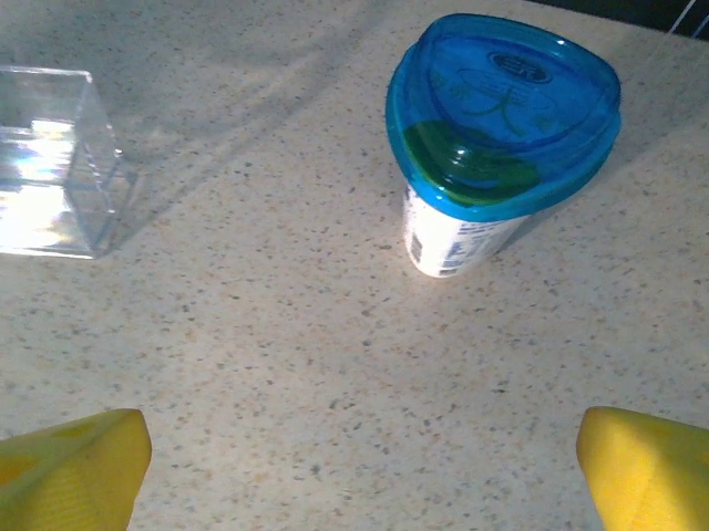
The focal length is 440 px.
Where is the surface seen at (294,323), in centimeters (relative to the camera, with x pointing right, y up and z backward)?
(-3.4, -3.0, -23.9)

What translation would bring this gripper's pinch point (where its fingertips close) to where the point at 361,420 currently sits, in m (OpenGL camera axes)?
(0.001, -0.041, -0.124)

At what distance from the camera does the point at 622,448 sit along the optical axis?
0.259 ft

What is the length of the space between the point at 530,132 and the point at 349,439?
0.163 meters

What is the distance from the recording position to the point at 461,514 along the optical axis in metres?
0.200

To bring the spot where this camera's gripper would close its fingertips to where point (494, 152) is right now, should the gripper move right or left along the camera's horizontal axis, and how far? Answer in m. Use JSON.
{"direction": "right", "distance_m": 0.050}

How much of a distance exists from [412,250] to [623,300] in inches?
5.02

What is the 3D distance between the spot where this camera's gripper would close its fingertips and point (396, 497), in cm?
13.2

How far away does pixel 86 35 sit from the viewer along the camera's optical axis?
0.342 m

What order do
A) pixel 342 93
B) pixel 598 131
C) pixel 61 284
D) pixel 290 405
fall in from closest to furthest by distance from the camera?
pixel 598 131 < pixel 290 405 < pixel 61 284 < pixel 342 93

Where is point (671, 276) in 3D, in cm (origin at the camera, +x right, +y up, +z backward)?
(19.1, -0.4, -25.9)

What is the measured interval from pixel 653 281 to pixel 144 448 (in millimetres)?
279

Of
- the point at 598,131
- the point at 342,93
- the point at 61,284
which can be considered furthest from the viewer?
the point at 342,93

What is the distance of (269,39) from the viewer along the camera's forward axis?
0.346 meters

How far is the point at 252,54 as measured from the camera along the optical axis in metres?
0.337

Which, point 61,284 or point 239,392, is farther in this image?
point 61,284

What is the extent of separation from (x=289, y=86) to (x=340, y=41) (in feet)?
0.214

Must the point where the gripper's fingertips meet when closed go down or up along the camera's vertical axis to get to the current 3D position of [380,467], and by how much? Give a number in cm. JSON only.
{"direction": "down", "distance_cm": 6.1}

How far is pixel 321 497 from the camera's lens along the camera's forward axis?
0.201 m

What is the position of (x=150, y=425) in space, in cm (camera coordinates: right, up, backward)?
(-10.2, -7.7, -21.3)

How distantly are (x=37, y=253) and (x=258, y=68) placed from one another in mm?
200

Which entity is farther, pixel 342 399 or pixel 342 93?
pixel 342 93

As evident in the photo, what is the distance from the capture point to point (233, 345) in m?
0.233

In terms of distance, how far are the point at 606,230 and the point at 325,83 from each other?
221 mm

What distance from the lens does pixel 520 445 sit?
0.214m

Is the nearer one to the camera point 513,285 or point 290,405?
point 290,405

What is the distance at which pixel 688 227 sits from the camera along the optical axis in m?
0.275
